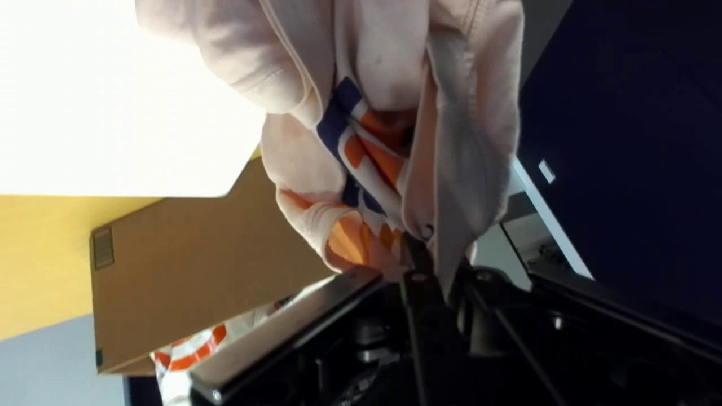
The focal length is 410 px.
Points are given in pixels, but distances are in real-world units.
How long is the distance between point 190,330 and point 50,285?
51.6 cm

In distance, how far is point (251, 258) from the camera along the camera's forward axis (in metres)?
0.681

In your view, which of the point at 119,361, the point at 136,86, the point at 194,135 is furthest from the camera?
the point at 119,361

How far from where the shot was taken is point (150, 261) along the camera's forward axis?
2.324 feet

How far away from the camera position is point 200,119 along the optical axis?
0.427 meters

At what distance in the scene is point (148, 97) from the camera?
0.384 metres

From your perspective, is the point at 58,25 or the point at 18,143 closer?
the point at 58,25

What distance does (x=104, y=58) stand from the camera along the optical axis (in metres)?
0.336

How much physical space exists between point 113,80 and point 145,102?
0.035 meters

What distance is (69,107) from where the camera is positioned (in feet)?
1.190

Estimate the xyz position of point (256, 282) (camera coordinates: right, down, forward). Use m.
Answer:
(-0.166, 0.129, 0.666)

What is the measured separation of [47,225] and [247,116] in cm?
55.6

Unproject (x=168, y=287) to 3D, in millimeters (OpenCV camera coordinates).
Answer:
(-316, 141, 685)

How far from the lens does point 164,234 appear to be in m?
0.724

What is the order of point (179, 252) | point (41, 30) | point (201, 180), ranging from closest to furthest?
point (41, 30)
point (201, 180)
point (179, 252)

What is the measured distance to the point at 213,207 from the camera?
2.382ft

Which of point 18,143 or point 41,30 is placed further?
point 18,143

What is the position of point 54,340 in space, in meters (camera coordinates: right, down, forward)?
(-1.029, 0.466, 1.396)

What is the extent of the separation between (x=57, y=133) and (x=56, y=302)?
33.32 inches

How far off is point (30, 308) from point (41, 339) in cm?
53.6

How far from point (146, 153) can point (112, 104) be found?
0.236ft

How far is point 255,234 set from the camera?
694 mm

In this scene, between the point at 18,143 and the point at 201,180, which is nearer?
the point at 18,143
